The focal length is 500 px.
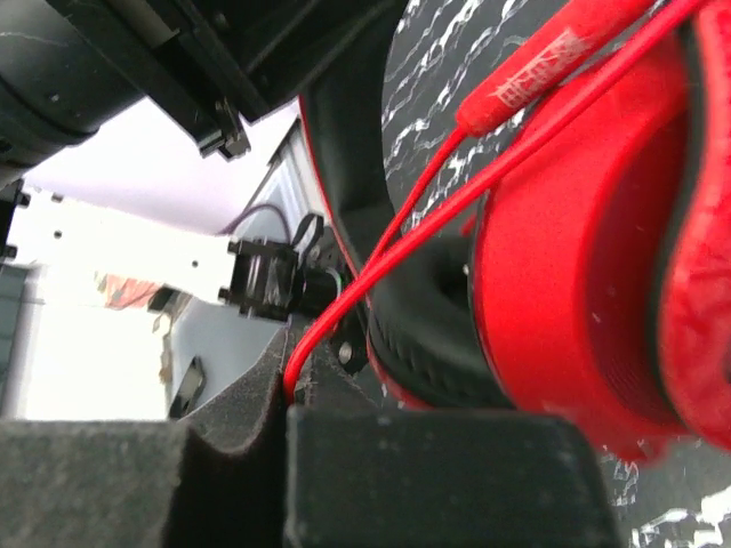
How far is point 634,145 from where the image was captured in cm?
8.6

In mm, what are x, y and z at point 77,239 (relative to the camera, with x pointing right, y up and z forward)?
(-258, 31, 422)

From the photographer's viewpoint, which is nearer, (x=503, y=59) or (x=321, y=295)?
(x=503, y=59)

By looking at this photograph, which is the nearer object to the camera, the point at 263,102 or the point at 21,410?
the point at 263,102

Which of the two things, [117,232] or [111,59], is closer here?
[111,59]

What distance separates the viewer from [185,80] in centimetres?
15.3

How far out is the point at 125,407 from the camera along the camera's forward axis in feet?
3.127

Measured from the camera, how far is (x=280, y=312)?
50.1 cm

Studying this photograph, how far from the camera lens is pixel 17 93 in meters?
0.139

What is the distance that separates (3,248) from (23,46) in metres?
0.348

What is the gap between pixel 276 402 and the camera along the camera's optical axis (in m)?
0.086

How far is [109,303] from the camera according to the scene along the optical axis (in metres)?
1.044

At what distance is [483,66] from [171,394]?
2.586ft

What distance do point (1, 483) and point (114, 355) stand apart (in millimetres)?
1125

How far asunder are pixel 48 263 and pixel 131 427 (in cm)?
46.4

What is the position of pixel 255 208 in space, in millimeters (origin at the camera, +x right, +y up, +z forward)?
(-184, 109, 812)

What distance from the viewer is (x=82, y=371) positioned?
96.8 cm

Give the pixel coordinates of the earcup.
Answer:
(572, 262)
